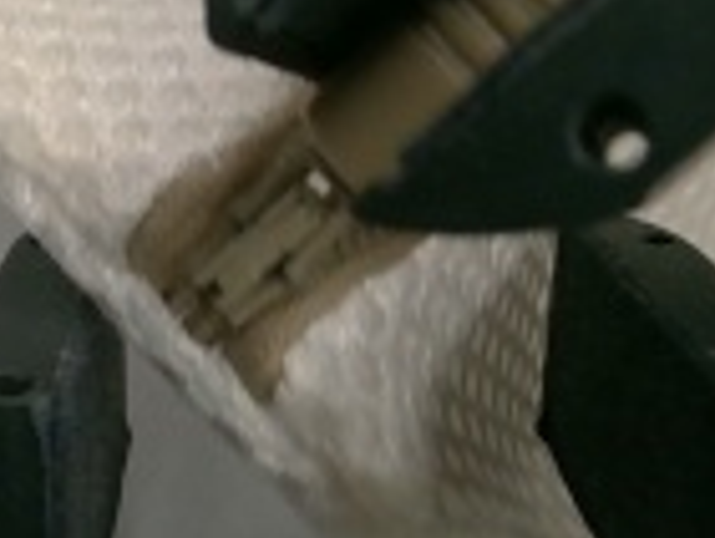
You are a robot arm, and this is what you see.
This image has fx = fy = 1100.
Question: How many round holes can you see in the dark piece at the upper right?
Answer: One

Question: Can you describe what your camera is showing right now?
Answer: It is a blurry close-up of white textured material with a tan, ridged part set in it, surrounded by dark gripper-like pieces.

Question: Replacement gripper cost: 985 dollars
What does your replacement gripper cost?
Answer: 985 dollars

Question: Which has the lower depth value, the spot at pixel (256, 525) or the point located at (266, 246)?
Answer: the point located at (266, 246)

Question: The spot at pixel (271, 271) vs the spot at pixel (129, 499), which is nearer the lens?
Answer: the spot at pixel (271, 271)

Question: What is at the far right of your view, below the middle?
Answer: It is a smooth black piece, probably part of your gripper.

